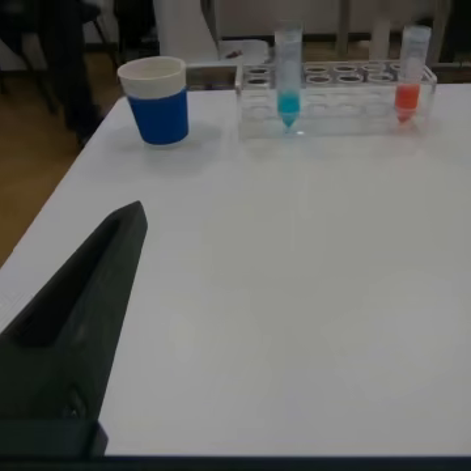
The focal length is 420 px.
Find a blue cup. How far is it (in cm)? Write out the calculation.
Position in the image: (149, 100)
Endpoints: (151, 58), (156, 144)
Apparent span = sqrt((156 - 151)^2 + (144 - 58)^2) = 86 px
Real span: about 10.4 cm
Distance = focal length * real span / apparent span = 420 * 10.4 / 86 = 50.8 cm
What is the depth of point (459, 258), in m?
0.368
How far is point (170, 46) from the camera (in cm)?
203.4
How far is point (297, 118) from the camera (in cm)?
52.8
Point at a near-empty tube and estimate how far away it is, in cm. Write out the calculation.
Position in the image: (418, 33)
Endpoints: (400, 120), (418, 27)
Apparent span = sqrt((418 - 400)^2 + (120 - 27)^2) = 95 px
Real span: about 10.9 cm
Distance = focal length * real span / apparent span = 420 * 10.9 / 95 = 48.2 cm
